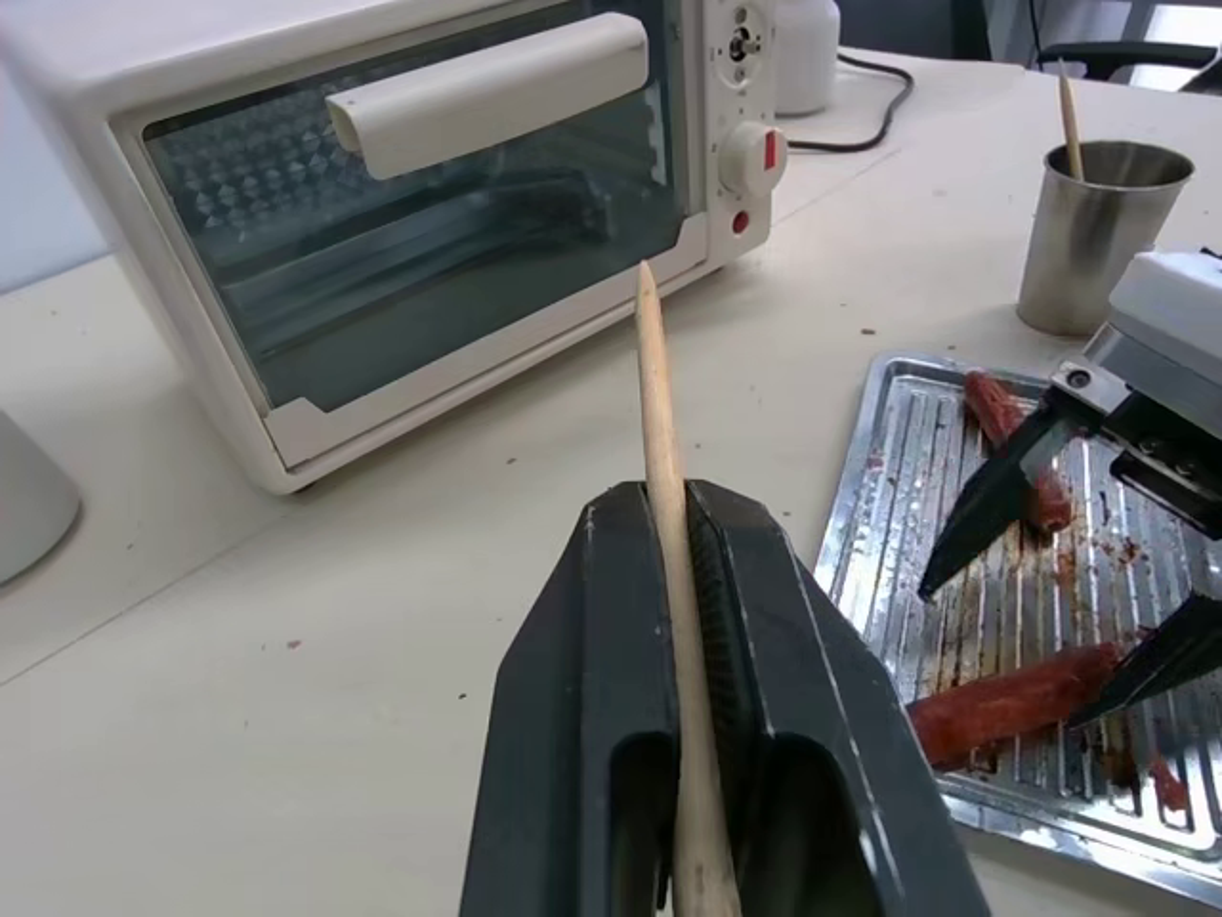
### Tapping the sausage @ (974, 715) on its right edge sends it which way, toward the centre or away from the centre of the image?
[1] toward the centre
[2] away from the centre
1

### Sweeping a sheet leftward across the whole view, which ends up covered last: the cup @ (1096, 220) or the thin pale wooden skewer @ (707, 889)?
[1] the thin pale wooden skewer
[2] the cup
1

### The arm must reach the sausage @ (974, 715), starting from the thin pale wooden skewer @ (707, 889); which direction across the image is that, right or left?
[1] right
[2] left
1

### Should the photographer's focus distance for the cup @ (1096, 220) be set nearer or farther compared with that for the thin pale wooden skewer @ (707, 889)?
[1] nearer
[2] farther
2

